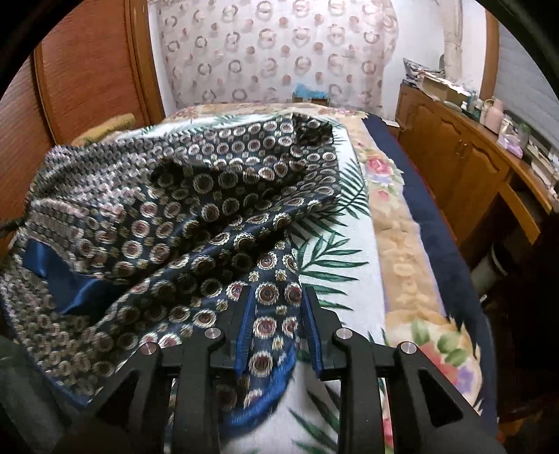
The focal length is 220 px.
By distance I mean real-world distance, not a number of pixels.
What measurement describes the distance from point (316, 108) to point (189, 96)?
4.732ft

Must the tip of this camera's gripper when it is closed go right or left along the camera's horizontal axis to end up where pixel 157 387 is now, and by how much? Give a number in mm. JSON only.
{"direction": "left", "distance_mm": 42}

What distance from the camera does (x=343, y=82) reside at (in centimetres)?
153.8

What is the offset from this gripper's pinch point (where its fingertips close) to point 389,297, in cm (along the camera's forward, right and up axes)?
(29.6, 25.0, -9.3)

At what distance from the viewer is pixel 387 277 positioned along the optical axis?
460 mm

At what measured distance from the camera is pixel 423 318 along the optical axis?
0.380 meters

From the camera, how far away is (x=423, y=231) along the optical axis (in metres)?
0.549

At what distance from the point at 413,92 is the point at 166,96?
2384 mm

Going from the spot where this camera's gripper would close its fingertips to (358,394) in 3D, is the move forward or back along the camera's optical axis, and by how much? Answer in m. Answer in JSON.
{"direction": "back", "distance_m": 0.082}

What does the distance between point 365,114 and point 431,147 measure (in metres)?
0.547

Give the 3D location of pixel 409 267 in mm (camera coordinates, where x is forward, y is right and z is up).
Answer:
(472, 336, -71)

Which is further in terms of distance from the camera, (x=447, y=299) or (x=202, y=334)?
(x=447, y=299)

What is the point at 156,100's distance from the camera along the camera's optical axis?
108.6cm

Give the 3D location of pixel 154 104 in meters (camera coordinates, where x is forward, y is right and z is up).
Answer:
(1.083, -0.834, 0.915)

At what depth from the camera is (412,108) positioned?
1327 mm

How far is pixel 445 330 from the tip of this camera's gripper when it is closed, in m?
0.478

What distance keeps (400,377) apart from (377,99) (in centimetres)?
226.4

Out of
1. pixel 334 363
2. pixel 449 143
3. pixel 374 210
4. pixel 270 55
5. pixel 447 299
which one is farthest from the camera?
pixel 270 55

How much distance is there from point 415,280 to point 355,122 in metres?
1.014

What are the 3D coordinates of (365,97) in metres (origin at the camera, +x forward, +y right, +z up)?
(1.605, 0.841, 1.343)

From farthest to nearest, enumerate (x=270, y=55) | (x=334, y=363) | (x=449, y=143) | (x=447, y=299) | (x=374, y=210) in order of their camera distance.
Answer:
(x=270, y=55) → (x=449, y=143) → (x=374, y=210) → (x=447, y=299) → (x=334, y=363)

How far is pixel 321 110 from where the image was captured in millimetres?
1200

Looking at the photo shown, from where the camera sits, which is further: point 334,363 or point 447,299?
point 447,299

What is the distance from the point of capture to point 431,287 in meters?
0.429

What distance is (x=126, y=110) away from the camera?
0.861 metres

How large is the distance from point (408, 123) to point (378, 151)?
1113 mm
